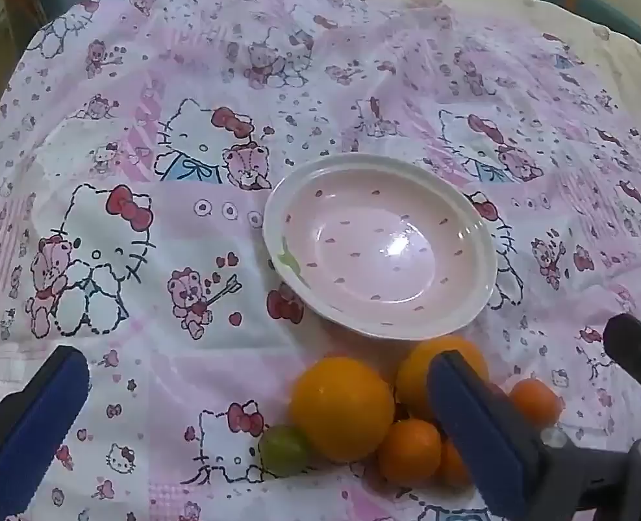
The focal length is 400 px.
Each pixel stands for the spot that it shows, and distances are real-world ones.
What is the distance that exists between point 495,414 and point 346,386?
14.0cm

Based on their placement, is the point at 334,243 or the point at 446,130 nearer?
the point at 334,243

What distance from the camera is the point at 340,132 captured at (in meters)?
0.40

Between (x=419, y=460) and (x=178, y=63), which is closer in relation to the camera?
(x=419, y=460)

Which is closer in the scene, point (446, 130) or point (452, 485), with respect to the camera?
point (452, 485)

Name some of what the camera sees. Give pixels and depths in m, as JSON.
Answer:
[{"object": "pink strawberry-pattern plate", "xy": [468, 304], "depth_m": 0.294}]

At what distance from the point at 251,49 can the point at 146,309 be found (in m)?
0.36

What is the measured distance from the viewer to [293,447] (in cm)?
21.0

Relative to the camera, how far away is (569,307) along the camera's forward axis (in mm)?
337

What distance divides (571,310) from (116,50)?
1.935 ft

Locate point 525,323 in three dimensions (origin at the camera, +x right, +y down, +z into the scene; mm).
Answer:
(181, 56, 316)

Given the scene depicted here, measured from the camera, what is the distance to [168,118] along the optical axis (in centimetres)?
37.0

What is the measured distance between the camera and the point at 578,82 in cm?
67.3

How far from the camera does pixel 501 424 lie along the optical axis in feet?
0.25

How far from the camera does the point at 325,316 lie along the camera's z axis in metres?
0.26

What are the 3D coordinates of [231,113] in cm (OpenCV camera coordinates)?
(-9.3, -15.8, 40.1)

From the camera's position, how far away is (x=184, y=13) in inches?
19.42

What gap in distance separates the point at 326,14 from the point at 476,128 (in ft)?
1.16
